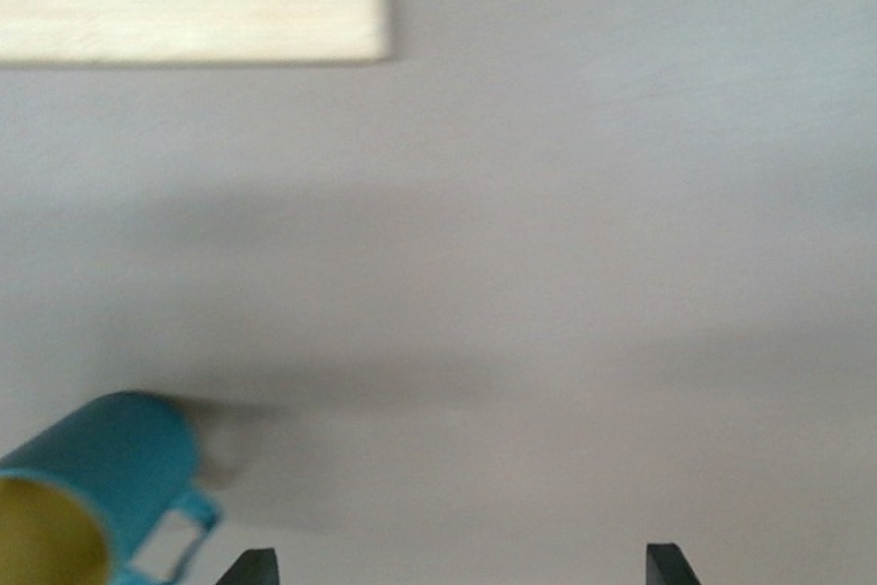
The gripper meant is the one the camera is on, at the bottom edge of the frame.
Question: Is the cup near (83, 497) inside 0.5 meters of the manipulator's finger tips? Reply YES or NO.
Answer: YES

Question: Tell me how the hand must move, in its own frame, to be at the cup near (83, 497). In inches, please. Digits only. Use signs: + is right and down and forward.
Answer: -6.8, 1.0, 4.2

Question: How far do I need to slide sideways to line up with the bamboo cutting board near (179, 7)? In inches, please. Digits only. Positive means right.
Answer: -5.6

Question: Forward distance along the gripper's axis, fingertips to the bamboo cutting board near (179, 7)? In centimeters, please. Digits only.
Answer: 15.6

